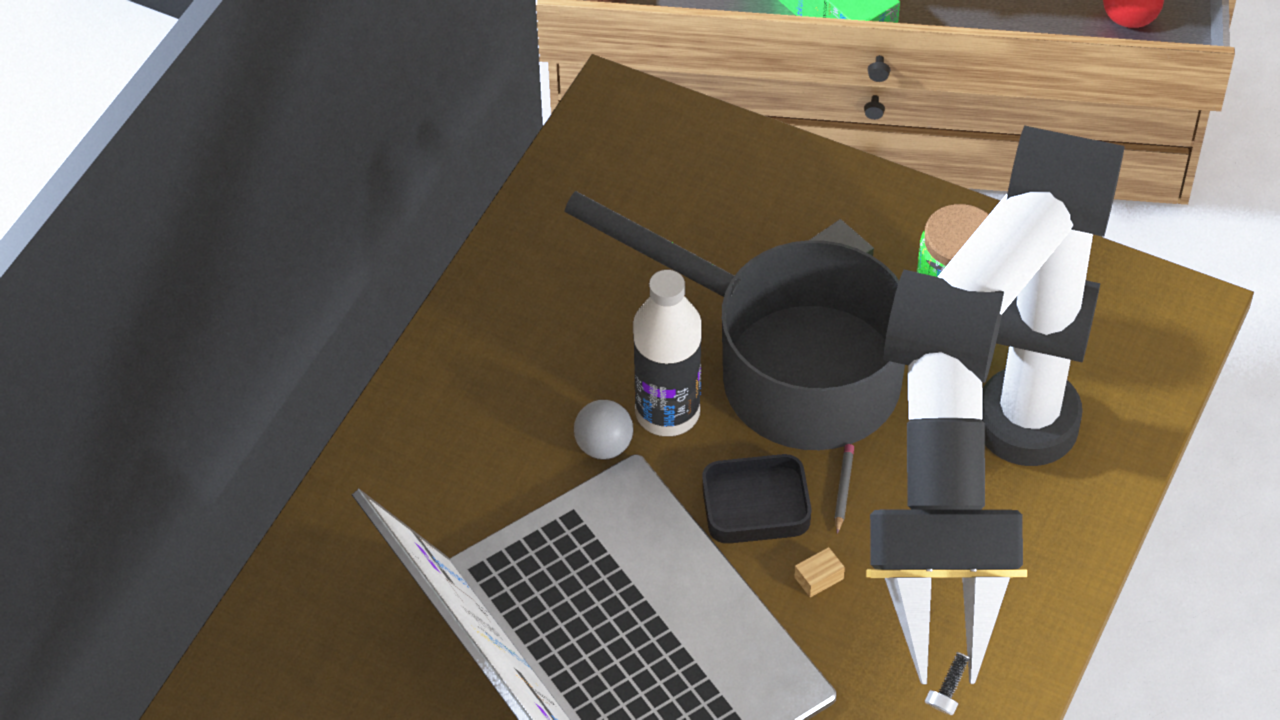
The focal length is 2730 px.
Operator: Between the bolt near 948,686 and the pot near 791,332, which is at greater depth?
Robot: The pot.
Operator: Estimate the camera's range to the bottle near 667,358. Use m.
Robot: 2.38 meters.
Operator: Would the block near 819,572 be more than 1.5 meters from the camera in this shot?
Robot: Yes.
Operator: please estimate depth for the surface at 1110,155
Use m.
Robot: 2.04 meters.
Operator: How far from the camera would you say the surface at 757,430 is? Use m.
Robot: 2.48 meters.
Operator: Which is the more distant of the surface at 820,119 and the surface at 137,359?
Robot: The surface at 820,119.
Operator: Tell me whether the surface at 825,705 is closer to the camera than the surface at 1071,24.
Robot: Yes.
